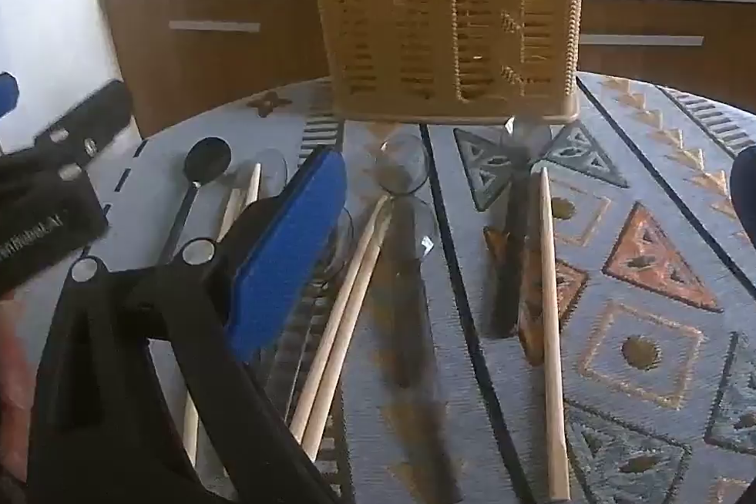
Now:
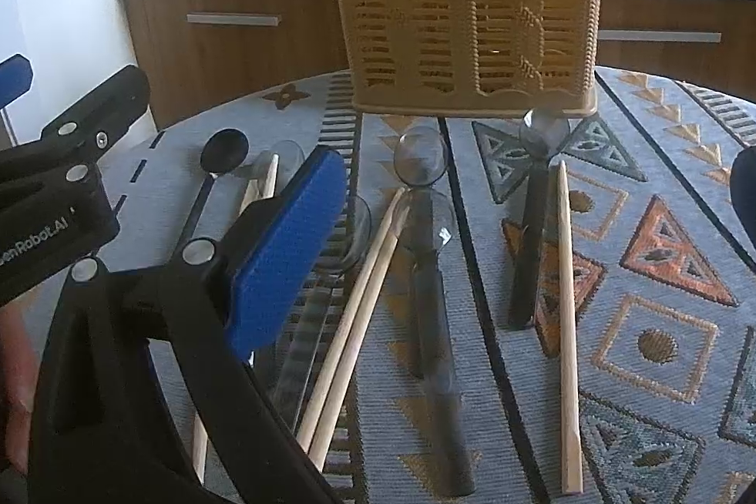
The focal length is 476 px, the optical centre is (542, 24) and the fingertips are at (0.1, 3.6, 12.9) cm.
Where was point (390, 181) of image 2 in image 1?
[372, 189]
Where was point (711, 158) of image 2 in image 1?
[694, 163]
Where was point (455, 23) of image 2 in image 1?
[435, 29]
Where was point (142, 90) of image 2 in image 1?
[126, 101]
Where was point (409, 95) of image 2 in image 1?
[391, 102]
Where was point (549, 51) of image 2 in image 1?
[529, 57]
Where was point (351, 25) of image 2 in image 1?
[332, 32]
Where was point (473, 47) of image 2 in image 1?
[454, 53]
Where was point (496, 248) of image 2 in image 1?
[479, 256]
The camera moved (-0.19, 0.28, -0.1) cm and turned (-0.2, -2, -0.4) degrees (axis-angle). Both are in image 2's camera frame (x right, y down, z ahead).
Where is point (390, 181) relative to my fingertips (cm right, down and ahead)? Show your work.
Match in image 1: (372, 189)
Lens distortion: too large to triangulate
Depth: about 26.2 cm
Right of the camera: about -9.1 cm
Down from the camera: about 9.3 cm
From the fingertips = (right, down, depth) - fingertips = (-9.1, 9.3, 26.2) - (0.1, 3.6, 12.9) = (-9.2, 5.7, 13.3) cm
Would the fingertips close on that exact spot? no
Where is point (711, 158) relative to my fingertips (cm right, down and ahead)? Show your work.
Match in image 1: (694, 163)
Lens distortion: too large to triangulate
Depth: about 28.6 cm
Right of the camera: about 11.0 cm
Down from the camera: about 8.7 cm
From the fingertips = (right, down, depth) - fingertips = (11.0, 8.7, 28.6) - (0.1, 3.6, 12.9) = (10.9, 5.1, 15.7) cm
Would the fingertips close on that exact spot? no
